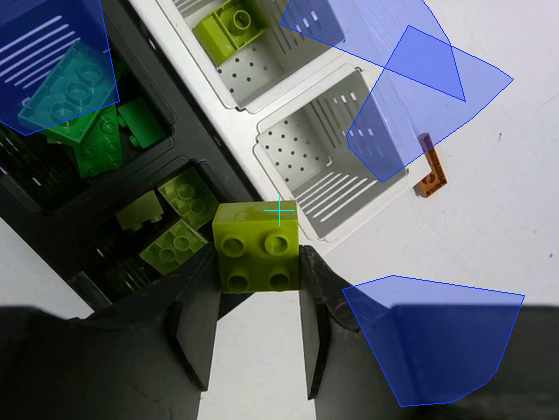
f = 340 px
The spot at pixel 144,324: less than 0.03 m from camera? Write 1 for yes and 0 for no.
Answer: 0
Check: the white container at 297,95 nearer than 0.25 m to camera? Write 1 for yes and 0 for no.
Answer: 1
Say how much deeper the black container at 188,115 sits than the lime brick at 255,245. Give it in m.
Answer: About 0.041 m
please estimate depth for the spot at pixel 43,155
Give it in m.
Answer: About 0.211 m
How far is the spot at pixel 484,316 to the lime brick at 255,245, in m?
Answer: About 0.106 m
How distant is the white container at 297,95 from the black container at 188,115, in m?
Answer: About 0.061 m
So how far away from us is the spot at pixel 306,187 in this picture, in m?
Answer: About 0.303 m
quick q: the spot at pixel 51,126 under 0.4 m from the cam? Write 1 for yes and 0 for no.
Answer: 1
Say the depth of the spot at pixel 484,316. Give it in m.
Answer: About 0.033 m
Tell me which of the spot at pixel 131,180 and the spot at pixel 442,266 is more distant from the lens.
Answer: The spot at pixel 442,266
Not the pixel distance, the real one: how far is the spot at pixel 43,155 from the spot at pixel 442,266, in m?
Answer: About 0.423 m
